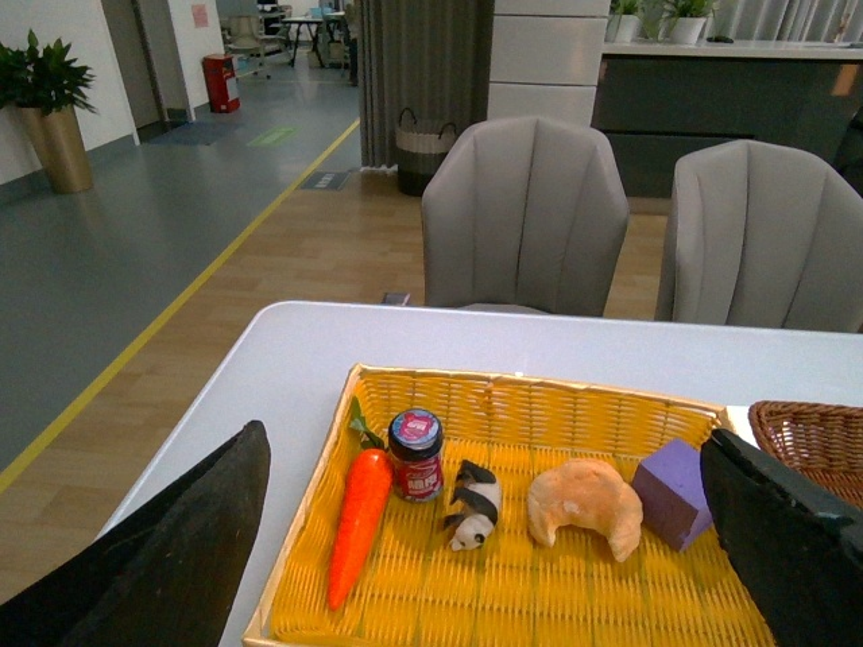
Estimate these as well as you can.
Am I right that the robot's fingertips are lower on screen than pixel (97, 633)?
no

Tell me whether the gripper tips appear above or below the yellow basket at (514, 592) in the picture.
above

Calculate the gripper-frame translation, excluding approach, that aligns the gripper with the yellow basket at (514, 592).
right: 5.7 cm, down: 31.8 cm

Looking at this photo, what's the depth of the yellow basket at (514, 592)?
about 42.0 cm

